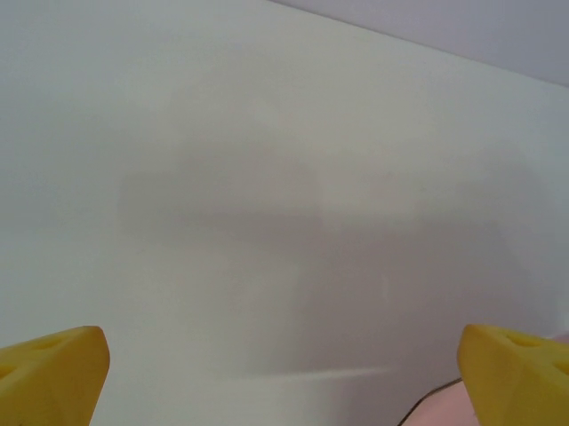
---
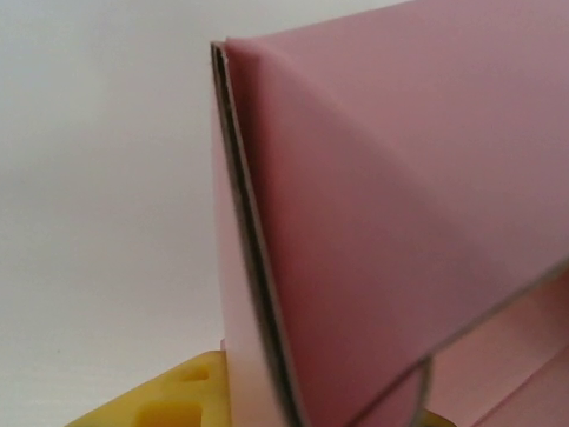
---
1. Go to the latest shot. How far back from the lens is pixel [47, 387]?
~22.2 cm
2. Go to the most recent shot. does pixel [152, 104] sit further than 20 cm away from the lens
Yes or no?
yes
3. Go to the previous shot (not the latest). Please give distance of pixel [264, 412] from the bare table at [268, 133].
~23.7 cm
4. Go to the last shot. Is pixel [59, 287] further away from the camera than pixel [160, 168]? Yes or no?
no
